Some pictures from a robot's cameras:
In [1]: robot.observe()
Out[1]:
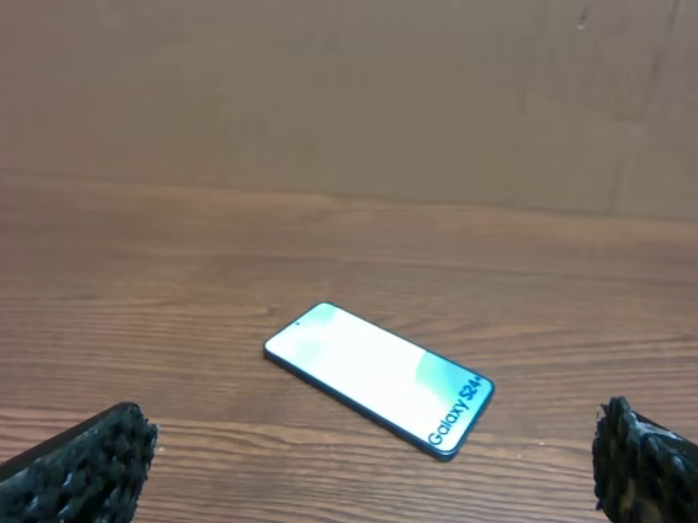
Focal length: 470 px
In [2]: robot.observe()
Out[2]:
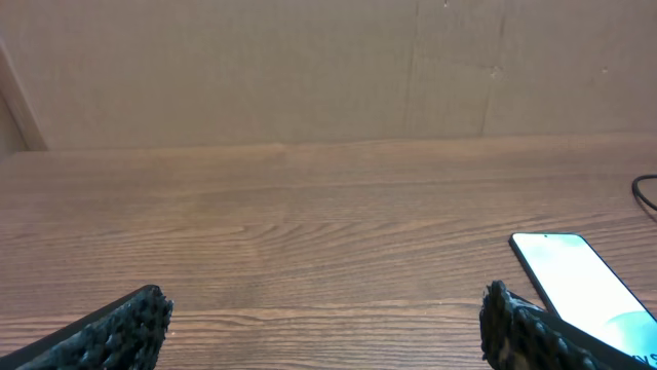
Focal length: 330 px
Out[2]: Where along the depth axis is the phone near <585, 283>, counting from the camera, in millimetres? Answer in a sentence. The estimated depth of the phone near <585, 283> from the camera is 303 mm.
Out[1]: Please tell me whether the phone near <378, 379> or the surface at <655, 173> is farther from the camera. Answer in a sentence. Comparing the phone near <378, 379> with the surface at <655, 173>, the object at greater depth is the surface at <655, 173>.
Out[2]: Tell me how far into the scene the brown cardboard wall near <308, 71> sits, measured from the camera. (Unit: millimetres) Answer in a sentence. From the look of it, the brown cardboard wall near <308, 71> is 568 mm from the camera.
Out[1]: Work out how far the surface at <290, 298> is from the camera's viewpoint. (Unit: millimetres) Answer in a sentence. The z-distance from the camera to the surface at <290, 298> is 419 mm.
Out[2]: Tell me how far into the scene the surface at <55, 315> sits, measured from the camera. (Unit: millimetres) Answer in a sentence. Seen from the camera, the surface at <55, 315> lies at a depth of 297 mm.
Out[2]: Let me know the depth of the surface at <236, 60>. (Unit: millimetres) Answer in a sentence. The camera sees the surface at <236, 60> at a depth of 555 mm.
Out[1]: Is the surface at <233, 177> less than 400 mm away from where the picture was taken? No.
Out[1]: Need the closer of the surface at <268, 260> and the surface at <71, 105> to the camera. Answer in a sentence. Comparing the surface at <268, 260> with the surface at <71, 105>, the nearer to the camera is the surface at <268, 260>.
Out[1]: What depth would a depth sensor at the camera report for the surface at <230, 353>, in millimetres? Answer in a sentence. The distance between the camera and the surface at <230, 353> comes out to 356 mm.
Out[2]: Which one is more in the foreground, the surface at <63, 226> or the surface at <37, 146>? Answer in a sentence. Comparing how far the surface at <63, 226> and the surface at <37, 146> are from the camera, the nearer is the surface at <63, 226>.
